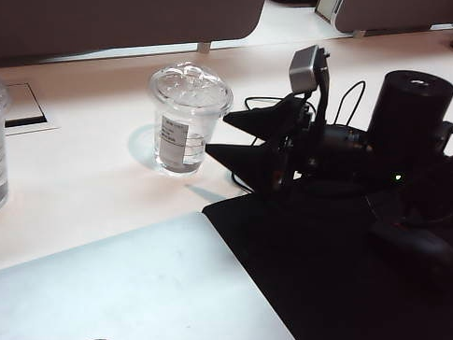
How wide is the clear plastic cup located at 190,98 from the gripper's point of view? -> around 3.1 inches
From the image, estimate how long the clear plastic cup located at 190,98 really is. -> around 5.1 inches
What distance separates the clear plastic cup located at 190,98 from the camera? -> around 18.3 inches
